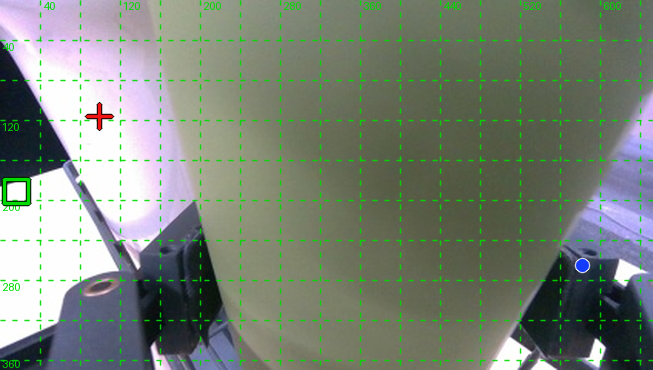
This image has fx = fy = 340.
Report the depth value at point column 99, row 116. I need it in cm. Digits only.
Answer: 11
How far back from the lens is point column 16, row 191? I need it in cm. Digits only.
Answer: 31
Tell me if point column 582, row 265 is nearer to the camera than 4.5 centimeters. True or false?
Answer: false
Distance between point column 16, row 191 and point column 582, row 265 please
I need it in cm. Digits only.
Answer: 42
